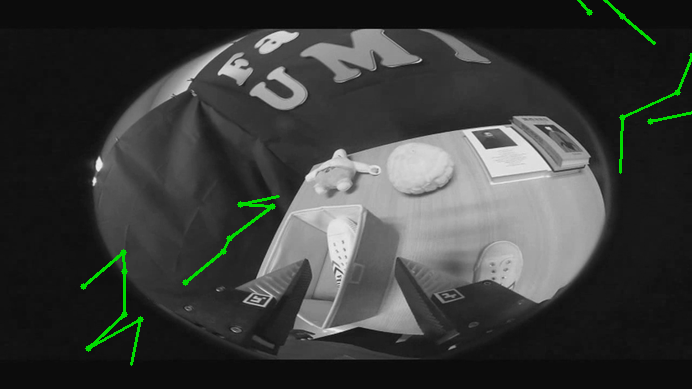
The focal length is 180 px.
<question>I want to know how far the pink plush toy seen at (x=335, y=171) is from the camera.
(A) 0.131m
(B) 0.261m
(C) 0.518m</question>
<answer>(C)</answer>
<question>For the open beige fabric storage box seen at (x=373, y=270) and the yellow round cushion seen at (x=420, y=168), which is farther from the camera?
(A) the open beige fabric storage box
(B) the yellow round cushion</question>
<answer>(B)</answer>
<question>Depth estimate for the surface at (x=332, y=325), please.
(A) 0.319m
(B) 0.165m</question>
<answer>(B)</answer>
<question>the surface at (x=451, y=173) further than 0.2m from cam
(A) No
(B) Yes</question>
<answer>(B)</answer>
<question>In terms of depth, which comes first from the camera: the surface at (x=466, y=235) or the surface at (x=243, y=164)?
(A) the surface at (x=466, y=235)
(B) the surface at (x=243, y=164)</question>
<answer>(A)</answer>
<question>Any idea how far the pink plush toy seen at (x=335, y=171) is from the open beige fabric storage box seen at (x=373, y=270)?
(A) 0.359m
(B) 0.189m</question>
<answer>(A)</answer>
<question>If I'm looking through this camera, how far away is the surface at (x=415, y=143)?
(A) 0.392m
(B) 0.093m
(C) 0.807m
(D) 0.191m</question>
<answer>(A)</answer>
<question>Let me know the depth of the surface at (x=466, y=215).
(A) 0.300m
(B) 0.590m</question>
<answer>(A)</answer>
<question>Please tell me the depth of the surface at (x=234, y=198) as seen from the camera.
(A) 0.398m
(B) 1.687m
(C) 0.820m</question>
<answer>(C)</answer>
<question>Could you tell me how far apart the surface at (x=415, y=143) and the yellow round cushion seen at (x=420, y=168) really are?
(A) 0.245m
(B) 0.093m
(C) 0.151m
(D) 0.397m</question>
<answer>(B)</answer>
